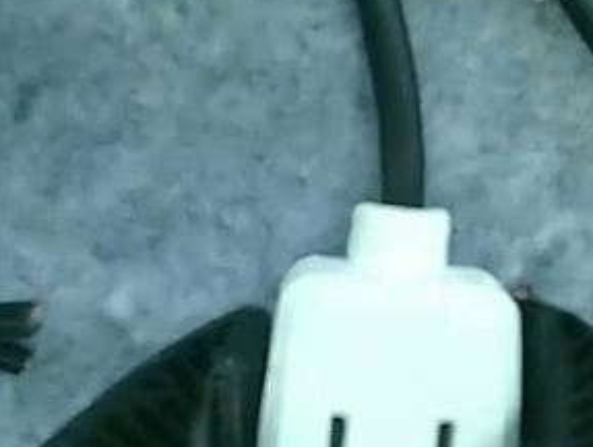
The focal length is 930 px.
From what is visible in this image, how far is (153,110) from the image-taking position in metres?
0.129

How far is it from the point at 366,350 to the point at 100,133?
4.8cm

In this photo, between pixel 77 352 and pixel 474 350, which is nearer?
pixel 474 350

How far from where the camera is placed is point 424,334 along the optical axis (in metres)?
0.112

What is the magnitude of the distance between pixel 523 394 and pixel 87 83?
0.071 m

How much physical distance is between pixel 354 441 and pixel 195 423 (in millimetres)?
20

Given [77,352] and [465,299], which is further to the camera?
[77,352]

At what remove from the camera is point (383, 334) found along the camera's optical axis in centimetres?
11.2

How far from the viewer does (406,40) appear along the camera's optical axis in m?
0.121

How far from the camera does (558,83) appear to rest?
0.411ft

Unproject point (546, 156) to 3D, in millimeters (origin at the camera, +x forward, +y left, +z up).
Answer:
(127, -35, 9)

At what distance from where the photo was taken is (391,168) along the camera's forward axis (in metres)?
0.122

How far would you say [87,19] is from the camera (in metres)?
0.128

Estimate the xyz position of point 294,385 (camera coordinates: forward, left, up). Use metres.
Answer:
(0.113, 0.000, -0.019)

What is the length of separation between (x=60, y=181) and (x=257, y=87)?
3.0cm

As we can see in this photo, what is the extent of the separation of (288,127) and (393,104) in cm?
1.6

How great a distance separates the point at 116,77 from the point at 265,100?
0.068 ft

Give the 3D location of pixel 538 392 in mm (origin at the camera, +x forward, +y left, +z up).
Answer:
(112, -29, -20)

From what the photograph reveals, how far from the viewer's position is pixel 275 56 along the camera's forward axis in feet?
0.415

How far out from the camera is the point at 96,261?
13.3 cm
